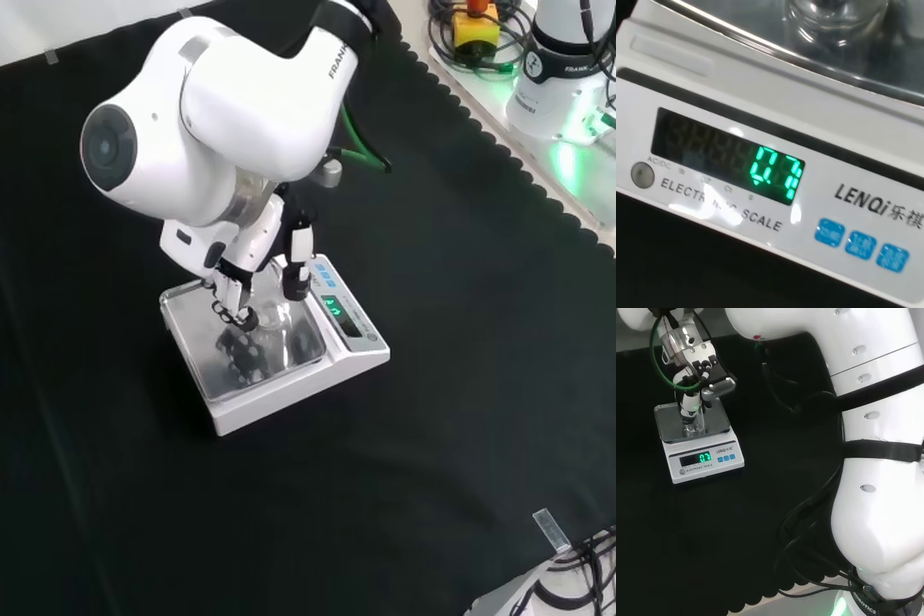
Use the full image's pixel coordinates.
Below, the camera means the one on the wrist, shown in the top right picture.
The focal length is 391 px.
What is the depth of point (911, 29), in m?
0.171
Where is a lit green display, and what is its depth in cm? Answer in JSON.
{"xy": [775, 174], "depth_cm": 19.1}
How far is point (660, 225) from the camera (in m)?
0.226
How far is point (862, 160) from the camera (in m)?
0.180
